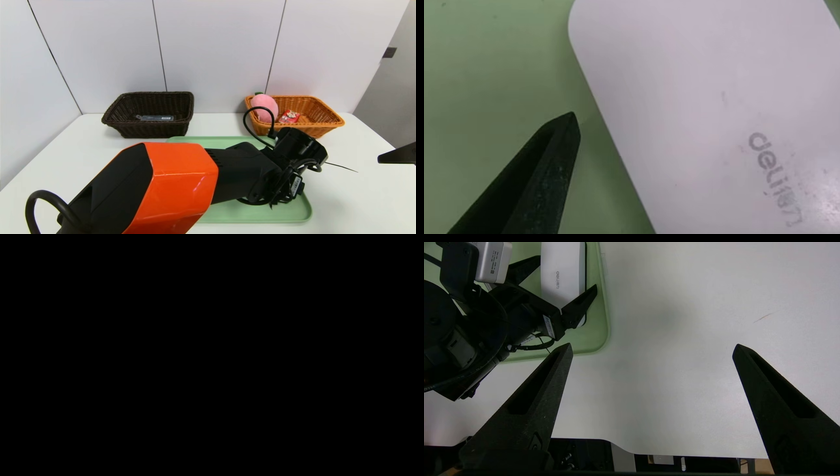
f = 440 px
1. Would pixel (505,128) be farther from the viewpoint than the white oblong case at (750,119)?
yes
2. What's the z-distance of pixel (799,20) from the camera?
104 mm
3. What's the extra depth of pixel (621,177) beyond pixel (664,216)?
34 mm
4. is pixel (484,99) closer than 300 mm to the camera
yes
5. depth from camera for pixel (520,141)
144 mm
